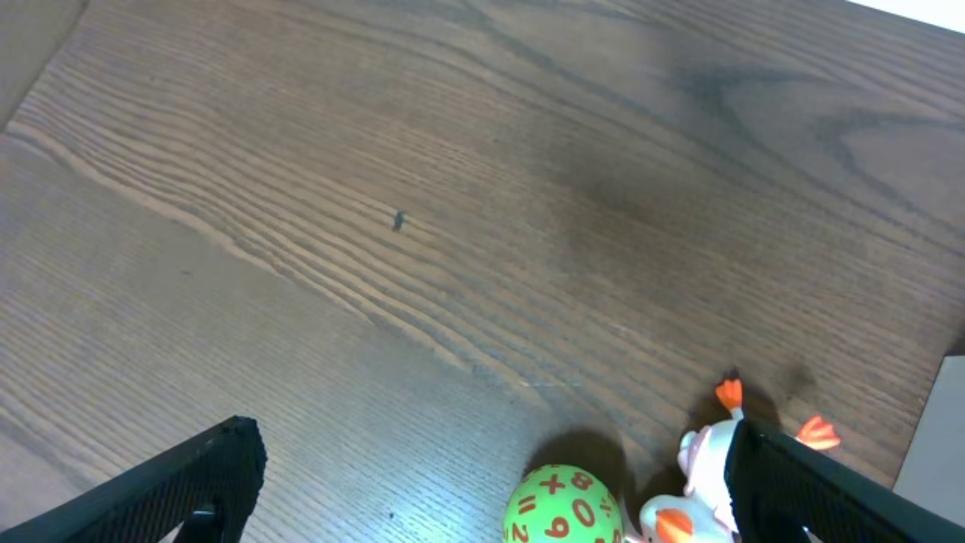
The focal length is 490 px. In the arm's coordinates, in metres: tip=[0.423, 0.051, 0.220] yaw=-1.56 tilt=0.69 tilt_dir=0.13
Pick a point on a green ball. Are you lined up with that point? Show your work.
Green ball: at (561, 510)
Where the gripper would land if it went straight down: (518, 404)
Offset right in the picture ≈ 0.024 m
Offset up in the picture ≈ -0.050 m
Picture right, in the arm's axes = (cos(yaw), sin(yaw)) = (cos(-1.56), sin(-1.56)) = (0.011, -1.000)
Picture up, in the arm's axes = (-sin(yaw), cos(yaw)) = (1.000, 0.011)
Move = offset right × picture right + offset up × picture up = 0.024 × (0.011, -1.000) + (-0.050) × (1.000, 0.011) = (-0.050, -0.025) m
New position = tip + move = (0.423, 0.051) + (-0.050, -0.025) = (0.373, 0.026) m
Length of the move = √((-0.050)² + (-0.025)²) = 0.056 m
Lined up (within 0.02 m)? 0.056 ≥ 0.02, so no
